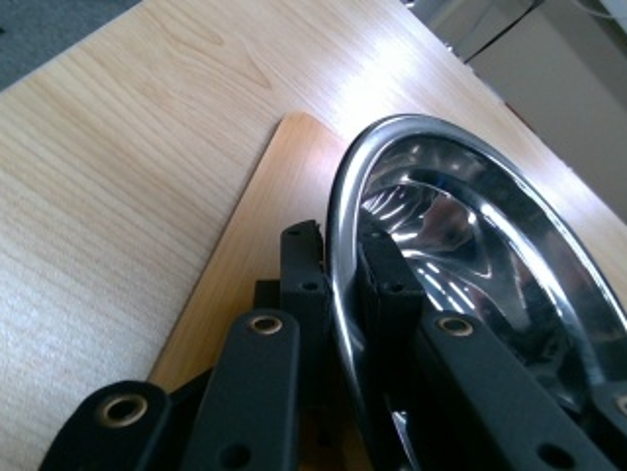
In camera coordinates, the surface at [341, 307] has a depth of 8.4 cm.
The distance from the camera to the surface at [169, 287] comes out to 11.1 cm.
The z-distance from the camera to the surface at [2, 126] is 10.3 cm.
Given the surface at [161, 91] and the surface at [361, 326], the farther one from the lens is the surface at [161, 91].
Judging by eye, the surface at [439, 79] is 29.3 cm from the camera.
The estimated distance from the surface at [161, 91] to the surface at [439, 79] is 21.3 cm.
